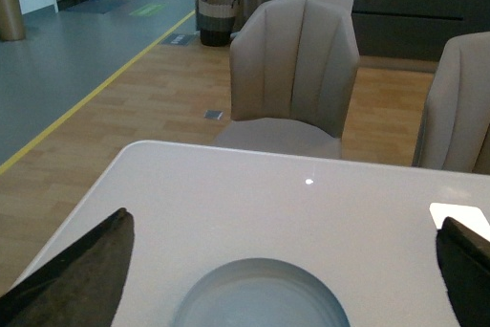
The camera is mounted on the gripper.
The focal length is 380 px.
Going 12 centimetres along the direction the fingers point: short of the empty pale blue-grey plate at column 261, row 316 still?
yep
As viewed from the wrist camera, by how much is the empty pale blue-grey plate at column 261, row 316 above or below the gripper's line? Round it. Write numbers in words.
down: thirty-four centimetres
